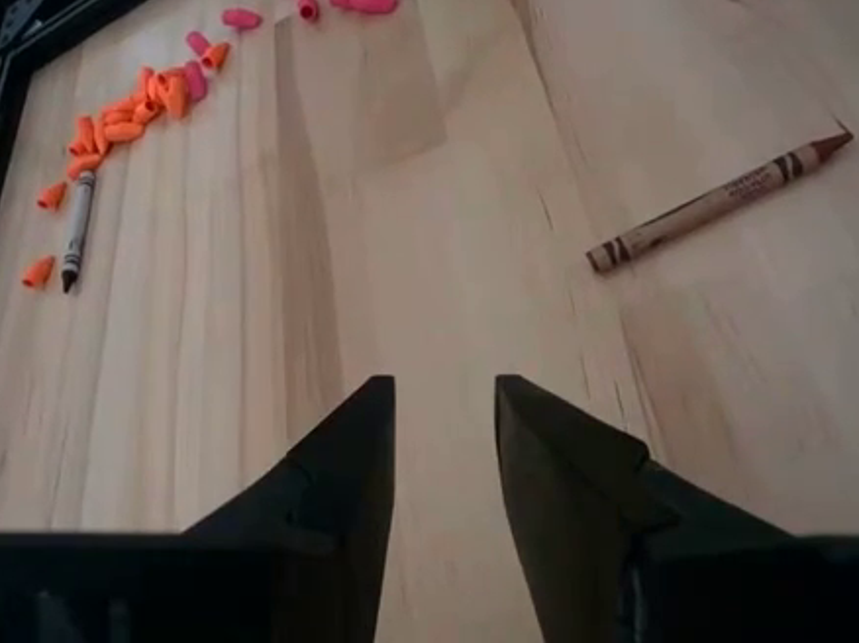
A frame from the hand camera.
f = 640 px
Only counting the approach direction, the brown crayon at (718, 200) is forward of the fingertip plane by 119 mm.
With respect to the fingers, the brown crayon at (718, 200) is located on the right.
